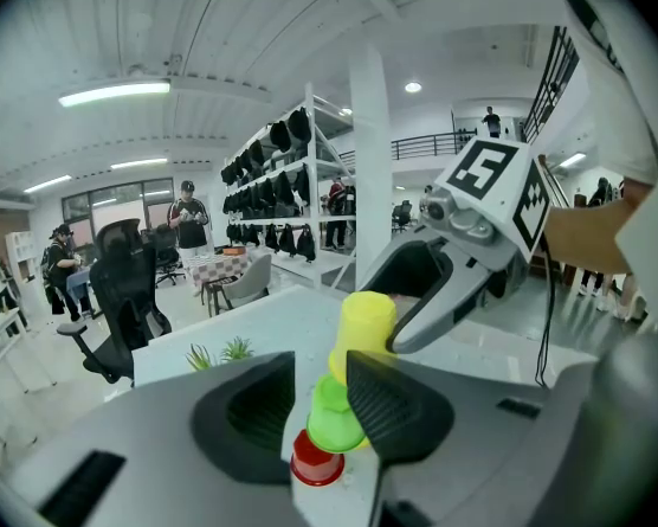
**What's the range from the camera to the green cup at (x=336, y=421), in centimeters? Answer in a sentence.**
Relative to the camera, the green cup at (x=336, y=421) sits at a depth of 12.8 cm.

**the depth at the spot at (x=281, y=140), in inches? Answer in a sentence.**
The depth of the spot at (x=281, y=140) is 45.8 in.

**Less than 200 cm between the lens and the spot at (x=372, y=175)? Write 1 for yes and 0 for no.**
1

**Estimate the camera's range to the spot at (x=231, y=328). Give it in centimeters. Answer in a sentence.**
Relative to the camera, the spot at (x=231, y=328) sits at a depth of 46.8 cm.

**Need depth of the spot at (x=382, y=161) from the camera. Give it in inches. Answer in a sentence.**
From the viewpoint of this photo, the spot at (x=382, y=161) is 50.5 in away.

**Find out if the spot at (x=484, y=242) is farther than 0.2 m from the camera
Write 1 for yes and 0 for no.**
0

